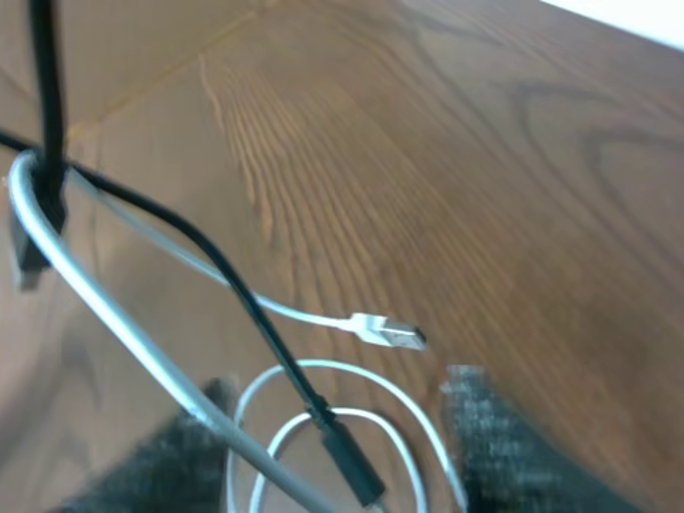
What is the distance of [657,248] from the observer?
27.1 cm

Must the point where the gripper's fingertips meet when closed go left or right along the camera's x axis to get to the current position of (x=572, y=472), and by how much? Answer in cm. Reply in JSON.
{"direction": "right", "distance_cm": 3.1}

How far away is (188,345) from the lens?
0.372 m

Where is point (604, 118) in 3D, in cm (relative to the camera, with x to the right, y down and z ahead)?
(19.4, -10.2, 34.3)

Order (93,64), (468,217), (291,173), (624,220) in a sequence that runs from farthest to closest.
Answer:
(93,64), (291,173), (468,217), (624,220)

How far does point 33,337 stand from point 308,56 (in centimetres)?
45.7

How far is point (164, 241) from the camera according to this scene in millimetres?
449

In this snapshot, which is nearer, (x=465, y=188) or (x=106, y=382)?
(x=465, y=188)

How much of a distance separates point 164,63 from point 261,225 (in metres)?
0.501

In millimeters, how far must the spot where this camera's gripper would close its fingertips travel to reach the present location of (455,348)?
202

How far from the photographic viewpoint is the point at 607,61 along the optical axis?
37.6cm

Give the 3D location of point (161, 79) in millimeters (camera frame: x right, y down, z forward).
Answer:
(-301, -297, 760)

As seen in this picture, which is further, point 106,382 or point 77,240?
point 77,240

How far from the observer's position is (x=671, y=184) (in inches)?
11.46

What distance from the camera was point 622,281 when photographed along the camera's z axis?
0.879ft

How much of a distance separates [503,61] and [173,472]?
457mm

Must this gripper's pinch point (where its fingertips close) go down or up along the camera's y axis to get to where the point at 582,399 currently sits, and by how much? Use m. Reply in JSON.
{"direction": "down", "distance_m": 0.039}

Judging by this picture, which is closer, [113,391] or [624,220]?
[624,220]

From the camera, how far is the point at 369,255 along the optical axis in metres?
0.354

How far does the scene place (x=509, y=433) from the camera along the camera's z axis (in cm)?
6.8

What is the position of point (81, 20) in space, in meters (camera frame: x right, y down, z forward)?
(-0.396, -0.359, 0.685)

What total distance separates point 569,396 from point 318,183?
273 millimetres

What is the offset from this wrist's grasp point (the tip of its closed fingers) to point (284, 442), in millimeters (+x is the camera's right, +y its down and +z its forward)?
(-34, 82, 194)

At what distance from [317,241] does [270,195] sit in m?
0.093

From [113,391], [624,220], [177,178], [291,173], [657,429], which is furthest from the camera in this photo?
[177,178]

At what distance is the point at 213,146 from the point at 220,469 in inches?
20.67

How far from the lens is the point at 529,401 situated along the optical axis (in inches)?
9.82
